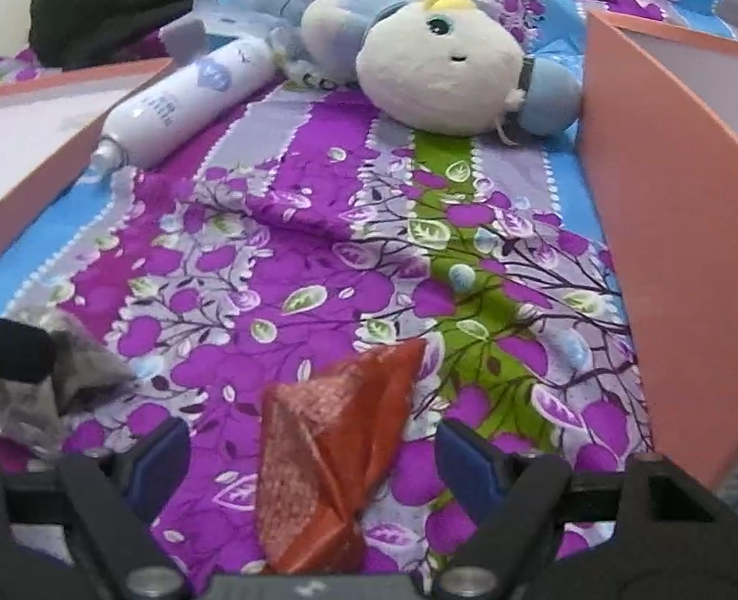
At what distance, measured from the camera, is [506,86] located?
0.369 metres

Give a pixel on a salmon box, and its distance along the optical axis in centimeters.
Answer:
(702,287), 16.4 centimeters

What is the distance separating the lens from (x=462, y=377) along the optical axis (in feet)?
0.716

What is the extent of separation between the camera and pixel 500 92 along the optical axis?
370 mm

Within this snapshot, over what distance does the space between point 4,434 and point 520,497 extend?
0.194m

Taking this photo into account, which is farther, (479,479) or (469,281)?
(469,281)

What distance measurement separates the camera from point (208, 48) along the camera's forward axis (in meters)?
0.614

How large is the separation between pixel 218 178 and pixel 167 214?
0.055 metres

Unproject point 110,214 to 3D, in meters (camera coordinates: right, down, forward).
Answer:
(-0.185, -0.062, 0.351)

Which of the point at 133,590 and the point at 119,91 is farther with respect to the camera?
the point at 119,91

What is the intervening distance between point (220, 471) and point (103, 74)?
557 mm

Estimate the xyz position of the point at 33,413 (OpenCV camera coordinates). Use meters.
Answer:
(-0.129, 0.045, 0.174)

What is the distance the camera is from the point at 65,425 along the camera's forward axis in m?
0.199

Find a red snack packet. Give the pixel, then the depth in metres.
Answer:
(334, 450), 0.140 metres

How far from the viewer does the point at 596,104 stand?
32.9 cm

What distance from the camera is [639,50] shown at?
0.231 meters

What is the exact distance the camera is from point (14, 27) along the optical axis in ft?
4.331

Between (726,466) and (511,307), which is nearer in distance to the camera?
(726,466)

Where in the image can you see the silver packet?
[37, 394]

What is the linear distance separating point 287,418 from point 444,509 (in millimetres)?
69
